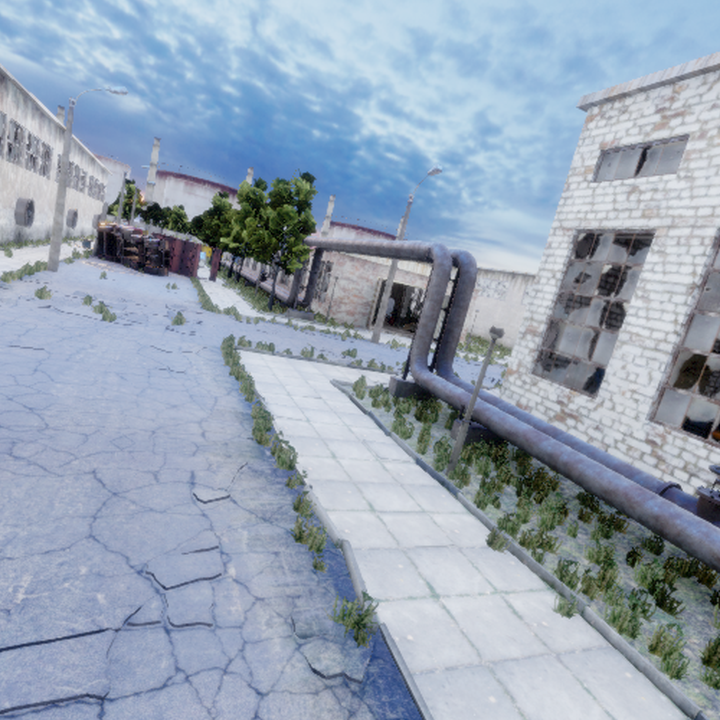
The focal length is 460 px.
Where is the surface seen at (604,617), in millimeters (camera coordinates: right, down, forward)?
(3332, 3521, 6337)

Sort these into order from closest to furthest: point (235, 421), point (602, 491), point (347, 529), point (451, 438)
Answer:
point (347, 529), point (602, 491), point (235, 421), point (451, 438)

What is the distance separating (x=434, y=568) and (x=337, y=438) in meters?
4.52

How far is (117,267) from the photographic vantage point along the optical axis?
3546 cm

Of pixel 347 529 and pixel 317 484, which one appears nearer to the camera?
pixel 347 529

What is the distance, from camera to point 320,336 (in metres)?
25.8

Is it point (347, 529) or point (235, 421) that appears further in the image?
point (235, 421)

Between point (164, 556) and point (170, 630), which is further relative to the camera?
point (164, 556)

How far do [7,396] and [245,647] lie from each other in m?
7.08

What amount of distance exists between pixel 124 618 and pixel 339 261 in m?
30.5

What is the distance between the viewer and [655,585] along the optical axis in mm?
7277

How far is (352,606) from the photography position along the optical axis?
4.83 meters

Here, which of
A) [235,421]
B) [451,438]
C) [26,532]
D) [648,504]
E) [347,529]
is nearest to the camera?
[26,532]

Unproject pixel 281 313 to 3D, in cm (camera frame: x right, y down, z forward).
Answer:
(-548, -322, 3188)

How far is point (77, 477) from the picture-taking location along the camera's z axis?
21.1 feet

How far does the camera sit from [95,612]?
426cm

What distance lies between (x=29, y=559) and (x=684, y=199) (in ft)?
51.9

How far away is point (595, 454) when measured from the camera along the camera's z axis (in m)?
10.0

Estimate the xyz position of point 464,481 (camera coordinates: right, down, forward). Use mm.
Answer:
(2165, 2542, 9621)

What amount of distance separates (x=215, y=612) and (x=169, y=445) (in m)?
4.05

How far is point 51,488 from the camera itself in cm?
601

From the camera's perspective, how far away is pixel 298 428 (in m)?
10.6

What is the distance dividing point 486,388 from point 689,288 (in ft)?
35.0
